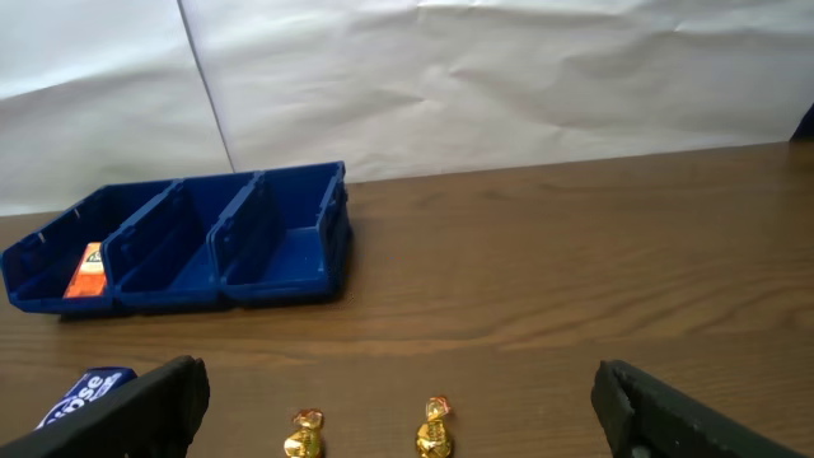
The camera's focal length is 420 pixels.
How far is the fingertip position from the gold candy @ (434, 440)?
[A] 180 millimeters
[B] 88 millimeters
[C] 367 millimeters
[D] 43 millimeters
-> A
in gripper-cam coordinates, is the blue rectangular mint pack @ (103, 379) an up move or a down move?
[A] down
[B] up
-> A
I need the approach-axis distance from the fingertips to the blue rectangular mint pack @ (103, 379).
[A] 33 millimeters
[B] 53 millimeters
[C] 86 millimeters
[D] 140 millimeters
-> D
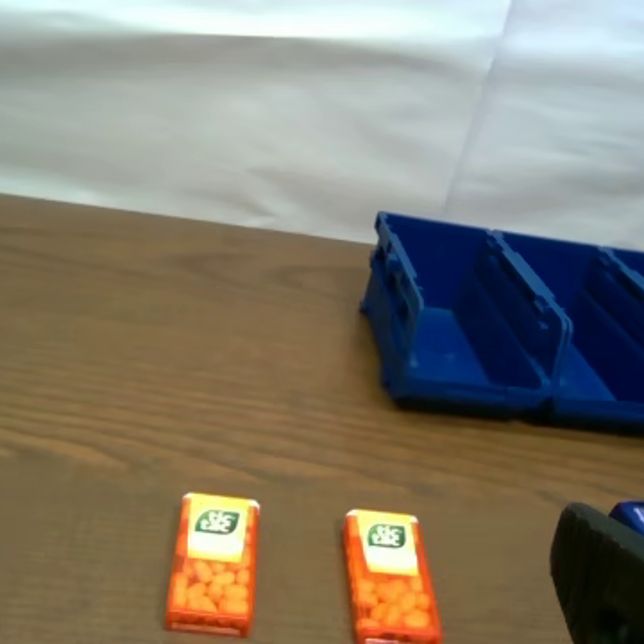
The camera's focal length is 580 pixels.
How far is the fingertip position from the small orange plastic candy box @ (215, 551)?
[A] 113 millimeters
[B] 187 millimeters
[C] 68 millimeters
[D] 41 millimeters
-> B
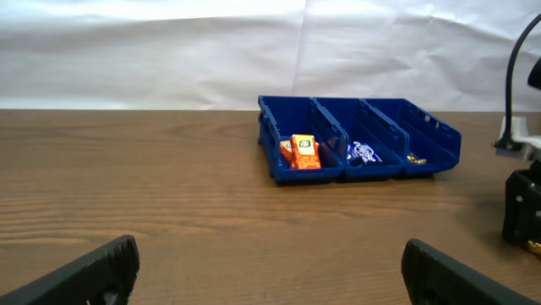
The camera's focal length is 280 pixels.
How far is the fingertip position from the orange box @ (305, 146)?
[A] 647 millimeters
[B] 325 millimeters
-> B
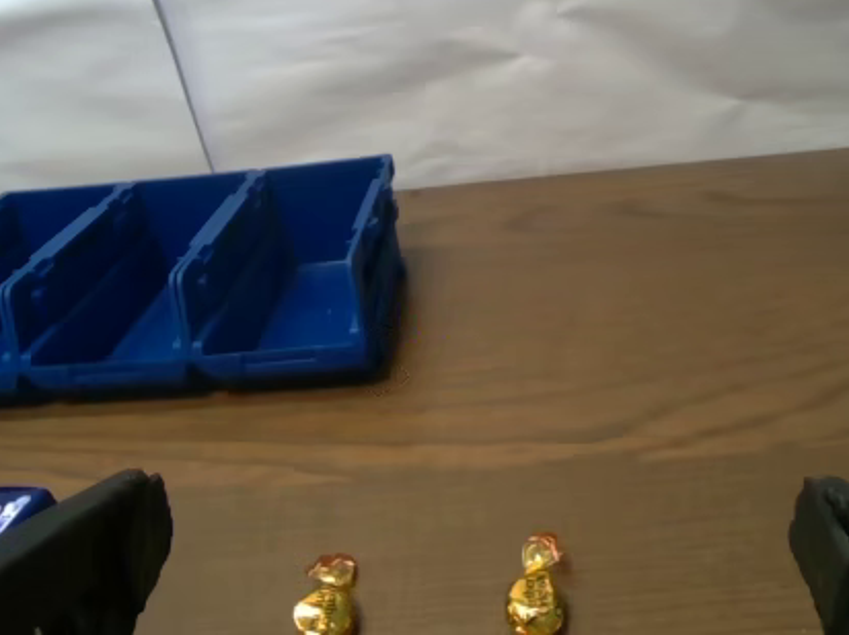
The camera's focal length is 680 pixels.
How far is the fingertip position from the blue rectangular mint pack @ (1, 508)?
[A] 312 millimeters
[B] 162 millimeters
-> A
